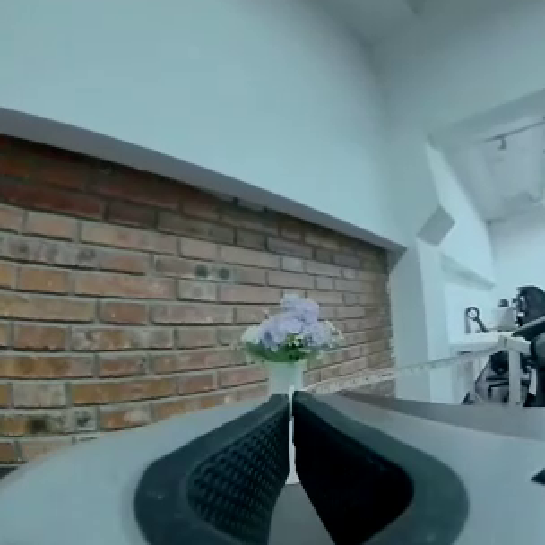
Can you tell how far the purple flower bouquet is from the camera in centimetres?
40.3
